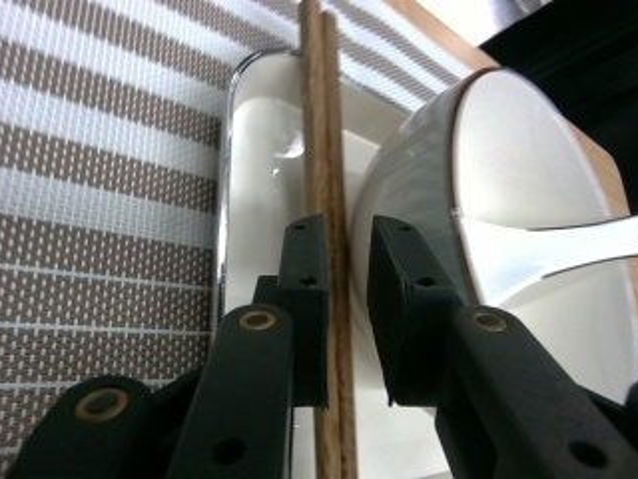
- At what distance from the camera does the white bowl at (521,150) appear? Report lengths in inches. Roughly is fine.
- 6 in
- At what distance from the camera does the white spoon at (581,240) appear? Report lengths in inches. Roughly is fine.
- 6 in
- At what distance from the camera does pixel (246,78) appear? Report lengths in inches. Roughly is fine.
- 5 in
- At what distance from the camera does pixel (599,268) appear? Report lengths in inches. Roughly is fine.
- 7 in
- At what distance from the camera does pixel (421,232) appear? Report lengths in inches. Roughly is fine.
- 4 in
- At what distance from the camera does the white tray at (264,170) appear? Report lengths in inches. Roughly is fine.
- 6 in
